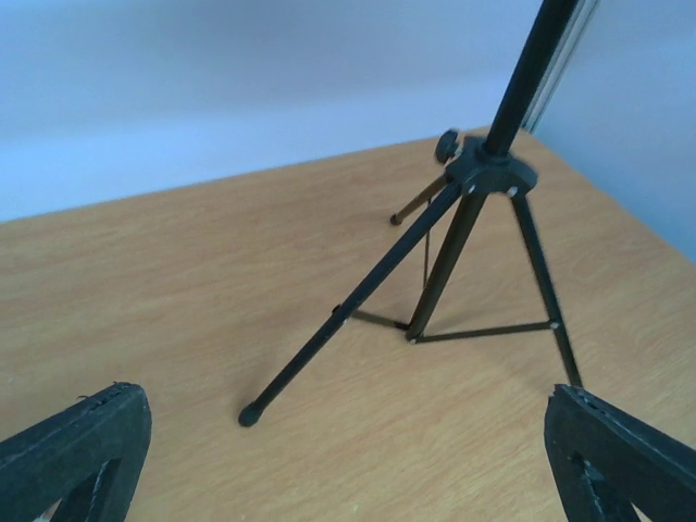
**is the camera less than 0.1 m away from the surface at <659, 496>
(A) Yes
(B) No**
A

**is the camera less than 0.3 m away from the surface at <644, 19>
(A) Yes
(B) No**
B

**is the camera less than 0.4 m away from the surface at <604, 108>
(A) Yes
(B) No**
B

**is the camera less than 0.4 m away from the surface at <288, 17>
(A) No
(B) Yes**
A

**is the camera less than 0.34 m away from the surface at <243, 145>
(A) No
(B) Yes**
A

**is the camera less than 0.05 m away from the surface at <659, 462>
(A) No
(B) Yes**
A

